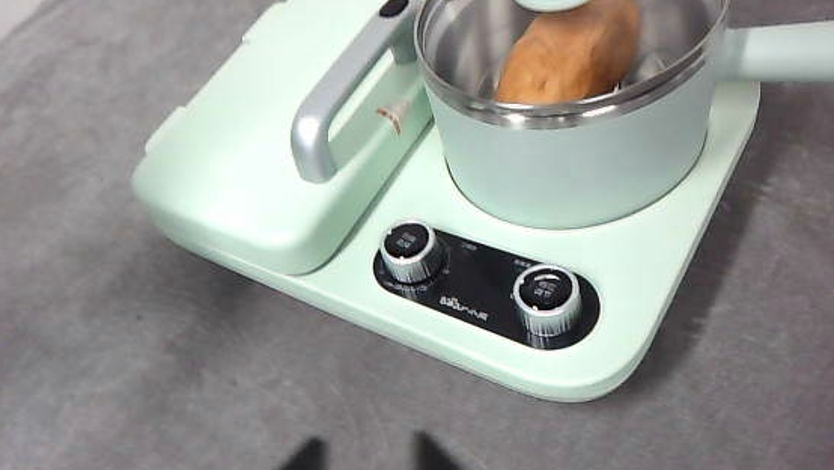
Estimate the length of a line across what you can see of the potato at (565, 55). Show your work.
Real size ~ 7.5 cm
Endpoints: (501, 77), (639, 32)
Apparent size = sqrt((639 - 501)**2 + (77 - 32)**2) = 145 px
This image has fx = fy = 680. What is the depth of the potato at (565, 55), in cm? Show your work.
Depth = focal length * real size / apparent size = 680 * 7.5 / 145 = 35.2 cm
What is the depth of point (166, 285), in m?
0.526
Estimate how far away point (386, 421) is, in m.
0.411
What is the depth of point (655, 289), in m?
0.349
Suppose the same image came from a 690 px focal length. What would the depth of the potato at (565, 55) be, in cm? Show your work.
Depth = focal length * real size / apparent size = 690 * 7.5 / 145 = 35.7 cm
